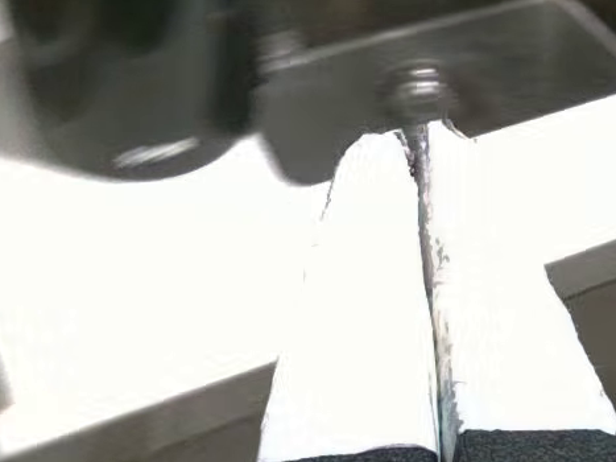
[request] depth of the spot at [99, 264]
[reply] approximately 45.8 cm
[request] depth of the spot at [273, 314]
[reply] approximately 43.5 cm
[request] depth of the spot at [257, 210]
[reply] approximately 48.2 cm
